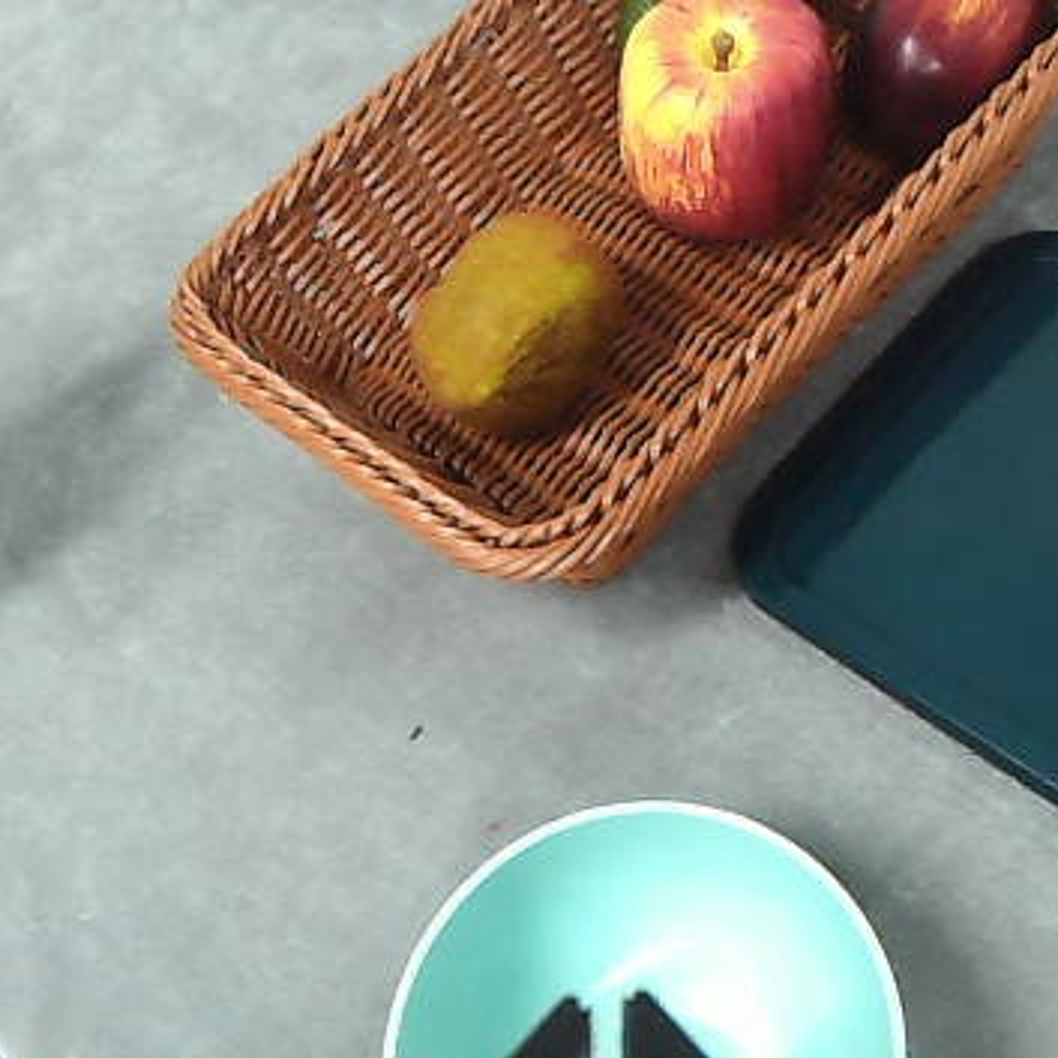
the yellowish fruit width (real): 2.2 inches
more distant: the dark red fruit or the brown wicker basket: the brown wicker basket
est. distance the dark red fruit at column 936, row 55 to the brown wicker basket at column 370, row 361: 8.3 inches
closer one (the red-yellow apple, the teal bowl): the teal bowl
